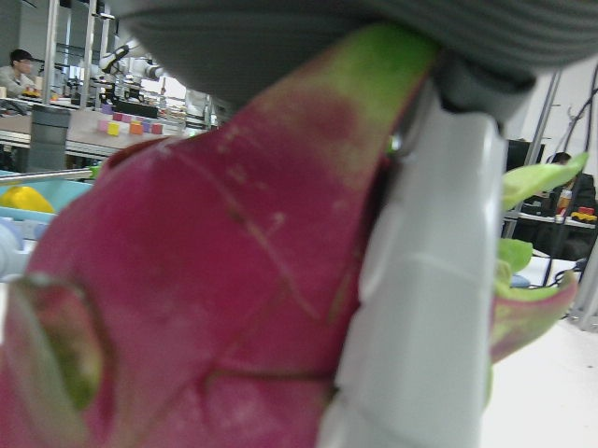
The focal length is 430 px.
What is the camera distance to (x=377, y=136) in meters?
0.075

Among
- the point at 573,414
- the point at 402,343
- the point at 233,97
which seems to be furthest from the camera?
the point at 573,414

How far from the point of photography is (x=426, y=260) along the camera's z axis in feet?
0.220

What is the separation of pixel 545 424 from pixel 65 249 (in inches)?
17.58

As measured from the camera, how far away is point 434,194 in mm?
71

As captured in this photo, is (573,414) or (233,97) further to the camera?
(573,414)

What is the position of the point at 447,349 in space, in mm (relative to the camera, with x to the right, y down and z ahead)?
(22, 19, 64)

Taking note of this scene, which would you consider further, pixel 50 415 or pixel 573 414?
pixel 573 414

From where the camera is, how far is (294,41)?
0.080m

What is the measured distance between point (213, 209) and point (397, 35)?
4.4 centimetres

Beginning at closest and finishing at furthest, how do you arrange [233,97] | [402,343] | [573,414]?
1. [402,343]
2. [233,97]
3. [573,414]

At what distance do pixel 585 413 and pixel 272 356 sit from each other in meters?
0.475

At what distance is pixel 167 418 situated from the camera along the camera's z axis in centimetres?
7.2

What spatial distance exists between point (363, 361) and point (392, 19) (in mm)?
56

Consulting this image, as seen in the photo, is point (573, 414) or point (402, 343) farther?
point (573, 414)

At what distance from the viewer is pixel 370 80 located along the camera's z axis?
7.4cm

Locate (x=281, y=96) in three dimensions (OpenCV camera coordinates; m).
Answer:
(-0.003, -0.023, 0.078)

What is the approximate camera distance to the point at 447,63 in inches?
2.96

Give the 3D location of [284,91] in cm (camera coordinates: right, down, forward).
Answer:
(-0.3, -2.4, 7.8)

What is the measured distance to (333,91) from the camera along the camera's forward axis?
7.5 centimetres

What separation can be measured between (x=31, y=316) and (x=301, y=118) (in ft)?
0.192

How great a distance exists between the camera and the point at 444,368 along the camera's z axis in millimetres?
63

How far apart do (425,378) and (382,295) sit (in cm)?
1.4
